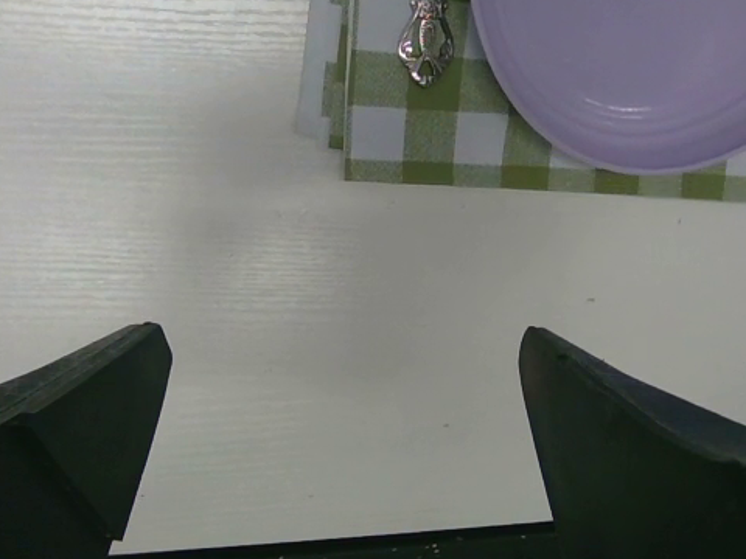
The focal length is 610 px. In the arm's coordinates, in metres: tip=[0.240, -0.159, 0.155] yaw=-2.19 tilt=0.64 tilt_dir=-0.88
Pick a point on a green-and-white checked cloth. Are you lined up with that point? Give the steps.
Green-and-white checked cloth: at (454, 131)
Spot straight below the gripper: (296, 219)
Error right in the picture ~ 0.074 m
Error up in the picture ~ 0.041 m
Picture right, in the arm's axes = (cos(yaw), sin(yaw)) = (cos(-2.19), sin(-2.19)) = (-0.580, -0.814)
Picture up, in the arm's axes = (-sin(yaw), cos(yaw)) = (0.814, -0.580)
Move = error right * picture right + error up * picture up = 0.074 * (-0.580, -0.814) + 0.041 * (0.814, -0.580) = (-0.010, -0.084) m
New position = tip + move = (0.240, -0.159) + (-0.010, -0.084) = (0.230, -0.243) m
Distance to move = sqrt((-0.010)**2 + (-0.084)**2) = 0.085 m
Lined up (within 0.02 m)? 0.085 >= 0.02, so no
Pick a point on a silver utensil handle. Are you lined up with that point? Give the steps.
Silver utensil handle: at (426, 38)
Spot straight below the gripper: (296, 219)
Error right in the picture ~ 0.060 m
Error up in the picture ~ 0.082 m
Picture right, in the arm's axes = (cos(yaw), sin(yaw)) = (cos(-2.19), sin(-2.19)) = (-0.580, -0.814)
Picture up, in the arm's axes = (-sin(yaw), cos(yaw)) = (0.814, -0.580)
Move = error right * picture right + error up * picture up = 0.060 * (-0.580, -0.814) + 0.082 * (0.814, -0.580) = (0.032, -0.096) m
New position = tip + move = (0.240, -0.159) + (0.032, -0.096) = (0.272, -0.255) m
Distance to move = sqrt(0.032**2 + (-0.096)**2) = 0.101 m
Lined up (within 0.02 m)? 0.101 >= 0.02, so no
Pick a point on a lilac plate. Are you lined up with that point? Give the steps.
Lilac plate: at (661, 28)
Spot straight below the gripper: (296, 219)
Error right in the picture ~ 0.173 m
Error up in the picture ~ 0.089 m
Picture right, in the arm's axes = (cos(yaw), sin(yaw)) = (cos(-2.19), sin(-2.19)) = (-0.580, -0.814)
Picture up, in the arm's axes = (-sin(yaw), cos(yaw)) = (0.814, -0.580)
Move = error right * picture right + error up * picture up = 0.173 * (-0.580, -0.814) + 0.089 * (0.814, -0.580) = (-0.028, -0.192) m
New position = tip + move = (0.240, -0.159) + (-0.028, -0.192) = (0.212, -0.351) m
Distance to move = sqrt((-0.028)**2 + (-0.192)**2) = 0.194 m
Lined up (within 0.02 m)? 0.194 >= 0.02, so no
